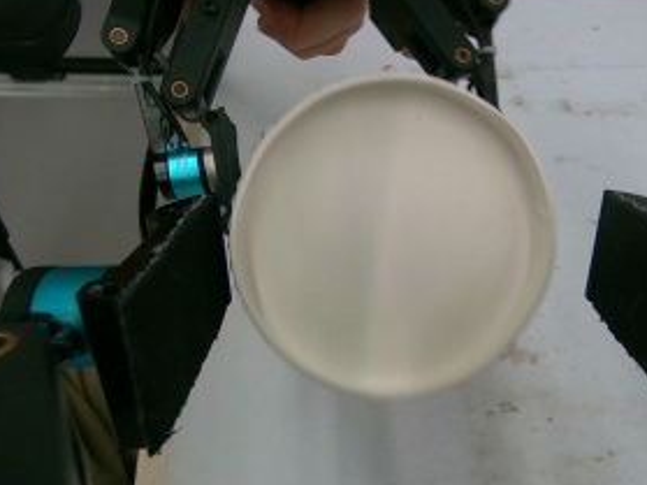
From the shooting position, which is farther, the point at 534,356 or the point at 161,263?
the point at 534,356

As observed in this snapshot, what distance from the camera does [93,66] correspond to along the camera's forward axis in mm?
1486

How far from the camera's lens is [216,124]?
150 millimetres

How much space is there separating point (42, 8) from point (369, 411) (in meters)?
0.348

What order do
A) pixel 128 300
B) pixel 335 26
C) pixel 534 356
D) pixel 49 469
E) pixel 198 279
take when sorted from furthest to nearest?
pixel 534 356 → pixel 335 26 → pixel 198 279 → pixel 128 300 → pixel 49 469

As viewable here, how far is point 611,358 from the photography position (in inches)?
9.95

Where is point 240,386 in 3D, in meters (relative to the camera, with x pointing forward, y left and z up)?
(0.252, 0.040, -0.071)

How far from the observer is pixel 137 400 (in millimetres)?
74

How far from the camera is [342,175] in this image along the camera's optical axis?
10.0 centimetres

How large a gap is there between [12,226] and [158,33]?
46.04 inches

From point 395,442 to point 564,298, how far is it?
12.9 cm

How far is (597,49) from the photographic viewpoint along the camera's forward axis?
1.415 ft

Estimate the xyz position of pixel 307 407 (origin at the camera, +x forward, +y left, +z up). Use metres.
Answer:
(0.244, 0.007, -0.079)

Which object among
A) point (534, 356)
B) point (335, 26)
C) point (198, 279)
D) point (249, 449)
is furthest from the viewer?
point (534, 356)

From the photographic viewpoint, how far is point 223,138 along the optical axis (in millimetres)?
152

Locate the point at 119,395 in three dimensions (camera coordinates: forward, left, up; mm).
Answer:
(74, 29, -22)

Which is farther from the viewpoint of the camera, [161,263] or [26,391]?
[161,263]

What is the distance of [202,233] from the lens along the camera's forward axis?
94mm

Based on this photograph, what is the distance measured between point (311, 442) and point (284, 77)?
0.931 feet

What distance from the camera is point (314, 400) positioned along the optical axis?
0.246 metres

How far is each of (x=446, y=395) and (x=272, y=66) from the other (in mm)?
297

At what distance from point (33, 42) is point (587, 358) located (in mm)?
392

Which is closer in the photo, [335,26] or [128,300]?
[128,300]
